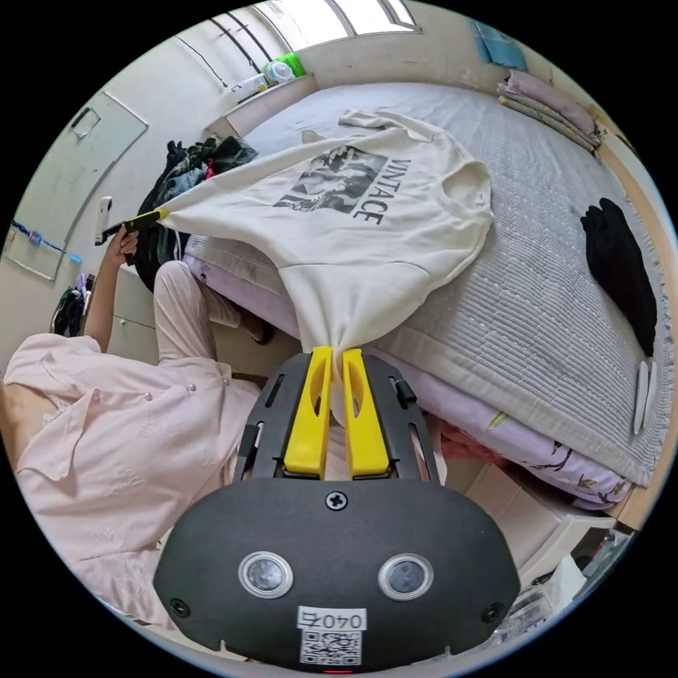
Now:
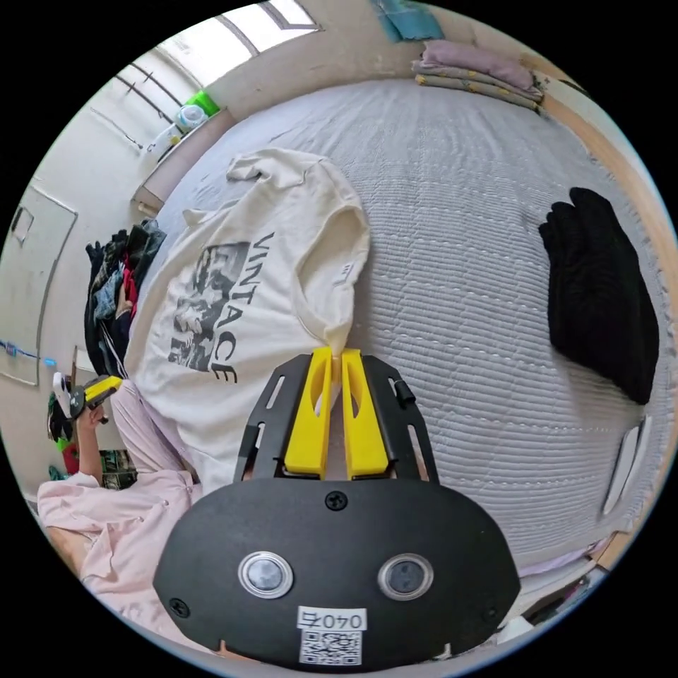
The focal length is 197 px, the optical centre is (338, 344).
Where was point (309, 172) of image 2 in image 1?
[437, 136]
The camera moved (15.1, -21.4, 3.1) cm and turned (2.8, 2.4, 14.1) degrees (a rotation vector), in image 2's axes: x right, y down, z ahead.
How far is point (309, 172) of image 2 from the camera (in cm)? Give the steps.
Match in image 1: (437, 136)
Lens distortion: too large to triangulate
Estimated depth ≈ 28.0 cm
